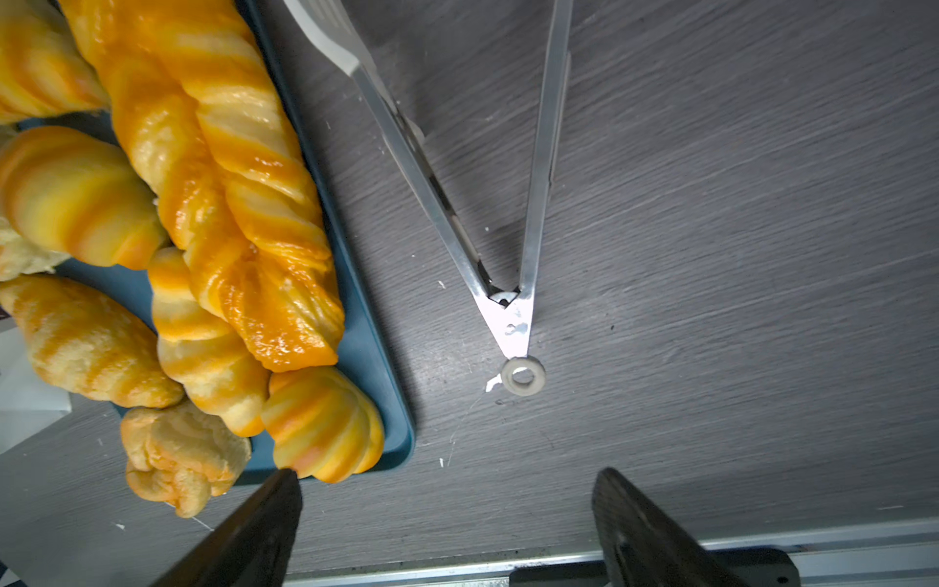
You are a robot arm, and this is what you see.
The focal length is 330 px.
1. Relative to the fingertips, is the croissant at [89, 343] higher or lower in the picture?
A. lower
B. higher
B.
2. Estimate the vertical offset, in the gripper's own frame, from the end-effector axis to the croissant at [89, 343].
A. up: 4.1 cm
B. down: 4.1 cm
B.
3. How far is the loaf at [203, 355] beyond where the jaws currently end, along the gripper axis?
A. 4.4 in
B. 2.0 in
A.
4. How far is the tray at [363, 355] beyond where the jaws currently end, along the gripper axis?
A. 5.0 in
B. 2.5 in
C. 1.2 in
A.
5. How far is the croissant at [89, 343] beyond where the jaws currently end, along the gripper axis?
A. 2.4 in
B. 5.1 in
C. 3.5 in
B.
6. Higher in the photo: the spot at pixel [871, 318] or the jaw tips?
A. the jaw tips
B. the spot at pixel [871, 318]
B.
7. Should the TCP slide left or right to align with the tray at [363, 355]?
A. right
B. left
B.
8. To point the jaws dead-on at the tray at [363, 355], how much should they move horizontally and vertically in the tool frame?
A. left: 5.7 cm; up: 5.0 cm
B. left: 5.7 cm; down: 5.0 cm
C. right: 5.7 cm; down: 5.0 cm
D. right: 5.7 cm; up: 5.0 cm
B.
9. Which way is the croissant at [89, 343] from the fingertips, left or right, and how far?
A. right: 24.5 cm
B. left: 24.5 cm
B.
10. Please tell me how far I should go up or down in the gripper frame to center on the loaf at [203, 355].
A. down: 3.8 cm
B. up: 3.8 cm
A.
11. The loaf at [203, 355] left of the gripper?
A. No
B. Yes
B.
